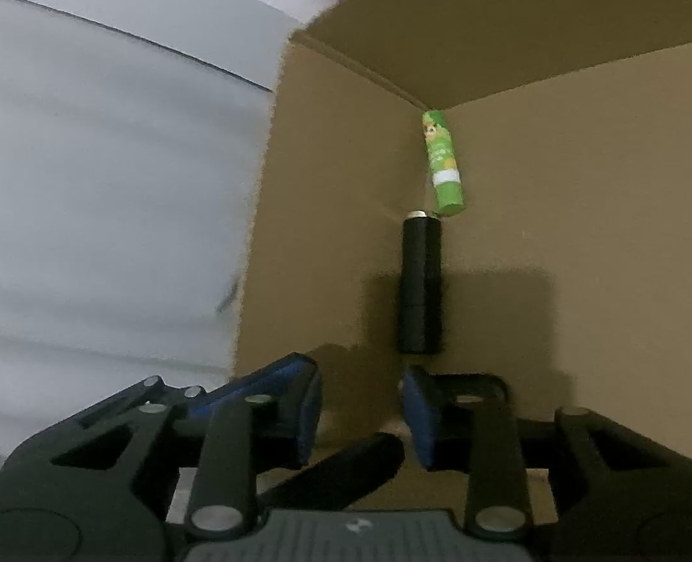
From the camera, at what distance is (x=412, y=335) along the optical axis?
255 mm

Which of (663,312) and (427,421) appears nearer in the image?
(427,421)

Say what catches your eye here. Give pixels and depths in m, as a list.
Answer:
- glue stick (441, 170): 0.270 m

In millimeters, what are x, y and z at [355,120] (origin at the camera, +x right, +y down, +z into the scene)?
(5, -90, 260)

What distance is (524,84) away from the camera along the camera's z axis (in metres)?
0.24

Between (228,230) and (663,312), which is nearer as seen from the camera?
(663,312)

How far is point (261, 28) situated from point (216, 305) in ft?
2.13

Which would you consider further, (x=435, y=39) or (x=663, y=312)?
(x=435, y=39)

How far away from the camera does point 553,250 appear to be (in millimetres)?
220

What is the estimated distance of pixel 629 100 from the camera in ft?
0.63

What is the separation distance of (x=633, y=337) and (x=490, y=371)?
7.7 centimetres

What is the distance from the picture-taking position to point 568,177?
0.22m

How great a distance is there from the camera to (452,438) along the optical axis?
0.09m

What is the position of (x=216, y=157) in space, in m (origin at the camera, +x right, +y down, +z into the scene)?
(-0.318, -0.301, 1.127)

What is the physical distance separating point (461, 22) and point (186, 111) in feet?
3.29

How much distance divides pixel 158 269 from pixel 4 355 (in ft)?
1.35

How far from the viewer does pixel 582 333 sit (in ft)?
0.66

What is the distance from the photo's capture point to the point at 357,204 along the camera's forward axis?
25.8cm
